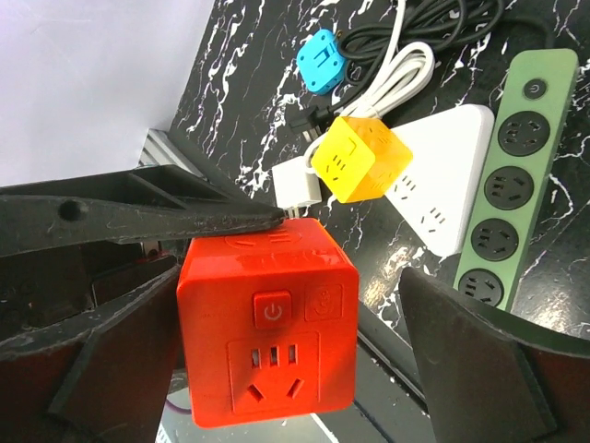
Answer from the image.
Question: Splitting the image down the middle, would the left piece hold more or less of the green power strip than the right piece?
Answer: less

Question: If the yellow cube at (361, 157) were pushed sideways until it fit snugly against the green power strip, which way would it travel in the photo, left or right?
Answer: right

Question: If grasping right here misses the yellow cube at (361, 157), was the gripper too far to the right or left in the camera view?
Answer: left

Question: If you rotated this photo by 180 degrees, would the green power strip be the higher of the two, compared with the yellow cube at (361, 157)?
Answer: no

